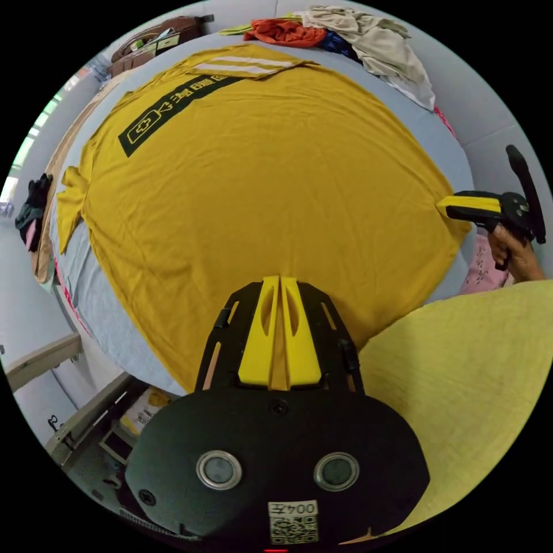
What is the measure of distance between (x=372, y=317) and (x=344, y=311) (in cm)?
5.6

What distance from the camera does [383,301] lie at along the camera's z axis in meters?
0.225

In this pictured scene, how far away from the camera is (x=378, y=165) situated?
203 millimetres

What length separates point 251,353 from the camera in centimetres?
7.0

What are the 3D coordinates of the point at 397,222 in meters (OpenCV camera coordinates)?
(0.195, -0.099, 0.216)

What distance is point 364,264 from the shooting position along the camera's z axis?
0.216 meters

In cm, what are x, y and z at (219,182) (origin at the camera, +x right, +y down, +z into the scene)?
(-8.2, -13.4, 18.6)

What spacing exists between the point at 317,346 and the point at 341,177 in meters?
0.237

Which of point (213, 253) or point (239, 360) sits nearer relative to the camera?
point (239, 360)

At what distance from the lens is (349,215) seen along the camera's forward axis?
0.681ft

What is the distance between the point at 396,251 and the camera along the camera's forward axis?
0.220 m

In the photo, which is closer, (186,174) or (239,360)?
(239,360)

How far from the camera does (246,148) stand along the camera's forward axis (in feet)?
0.603

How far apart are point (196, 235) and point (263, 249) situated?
0.299 ft

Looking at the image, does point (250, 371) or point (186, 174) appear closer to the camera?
point (250, 371)

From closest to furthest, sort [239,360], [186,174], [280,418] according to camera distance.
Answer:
[280,418] < [239,360] < [186,174]

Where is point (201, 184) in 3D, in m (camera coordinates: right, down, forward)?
(-0.107, -0.134, 0.184)

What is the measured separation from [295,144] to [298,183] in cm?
7.1

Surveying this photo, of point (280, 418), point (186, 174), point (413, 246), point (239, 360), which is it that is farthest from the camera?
point (413, 246)

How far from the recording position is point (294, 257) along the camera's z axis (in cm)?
20.5

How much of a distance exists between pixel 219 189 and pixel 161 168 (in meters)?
0.115

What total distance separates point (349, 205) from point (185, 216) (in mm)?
228

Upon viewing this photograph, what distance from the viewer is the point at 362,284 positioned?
0.218 m
